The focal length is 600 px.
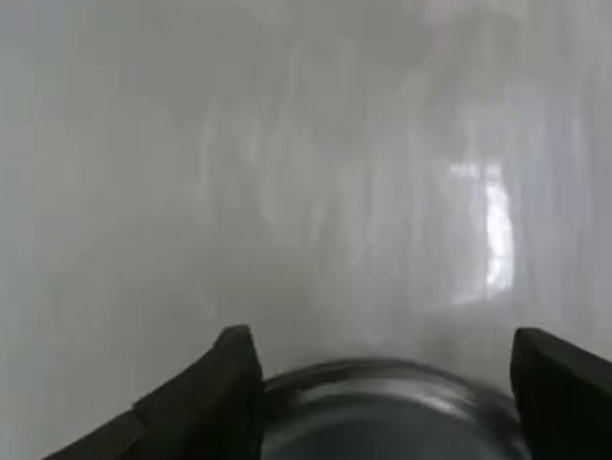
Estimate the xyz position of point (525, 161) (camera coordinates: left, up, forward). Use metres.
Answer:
(-0.051, 0.016, 0.139)

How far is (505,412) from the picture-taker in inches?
4.93

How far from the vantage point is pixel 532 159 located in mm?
139

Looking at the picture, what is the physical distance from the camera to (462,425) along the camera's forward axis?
0.125m

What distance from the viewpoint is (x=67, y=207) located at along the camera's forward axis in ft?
0.474

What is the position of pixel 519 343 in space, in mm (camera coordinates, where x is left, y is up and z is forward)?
(-38, -20, 104)

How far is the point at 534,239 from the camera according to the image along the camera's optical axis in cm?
13.7

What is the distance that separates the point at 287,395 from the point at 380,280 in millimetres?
33

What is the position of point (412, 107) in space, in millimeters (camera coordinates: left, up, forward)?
(-25, 29, 142)

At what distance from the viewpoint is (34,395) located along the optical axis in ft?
0.459

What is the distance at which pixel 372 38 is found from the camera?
0.475 ft

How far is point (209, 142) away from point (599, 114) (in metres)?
0.092

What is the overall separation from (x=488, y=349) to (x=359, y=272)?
34 millimetres

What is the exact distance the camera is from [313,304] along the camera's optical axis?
13.9 centimetres

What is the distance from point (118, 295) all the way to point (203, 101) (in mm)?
49

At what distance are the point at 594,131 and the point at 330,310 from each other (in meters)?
0.075

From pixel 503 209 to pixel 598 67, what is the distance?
4.1 centimetres

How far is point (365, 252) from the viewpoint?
0.139 m
